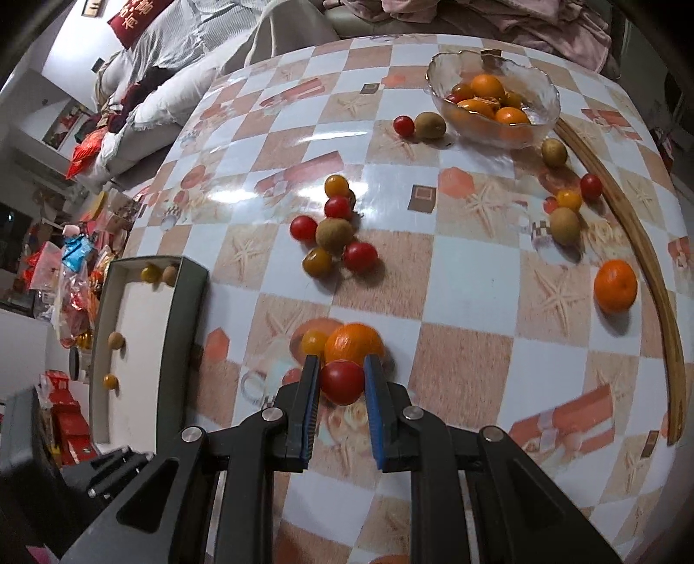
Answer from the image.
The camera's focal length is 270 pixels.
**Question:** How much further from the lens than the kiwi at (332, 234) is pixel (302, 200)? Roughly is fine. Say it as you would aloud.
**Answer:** four centimetres

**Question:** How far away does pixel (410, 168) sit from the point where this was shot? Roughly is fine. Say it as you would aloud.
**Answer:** twenty centimetres

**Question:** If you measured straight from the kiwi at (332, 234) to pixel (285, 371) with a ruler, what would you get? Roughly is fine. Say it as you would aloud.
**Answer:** eleven centimetres

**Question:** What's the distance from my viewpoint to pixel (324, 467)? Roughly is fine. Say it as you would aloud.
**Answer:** seventeen centimetres

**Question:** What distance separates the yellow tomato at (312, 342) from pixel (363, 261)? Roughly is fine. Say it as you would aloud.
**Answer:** six centimetres

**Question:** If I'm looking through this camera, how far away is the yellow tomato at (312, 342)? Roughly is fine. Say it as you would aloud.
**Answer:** seventeen centimetres

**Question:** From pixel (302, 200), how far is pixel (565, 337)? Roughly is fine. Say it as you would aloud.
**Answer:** twenty-four centimetres

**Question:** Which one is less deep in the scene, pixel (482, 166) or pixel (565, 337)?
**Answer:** pixel (565, 337)

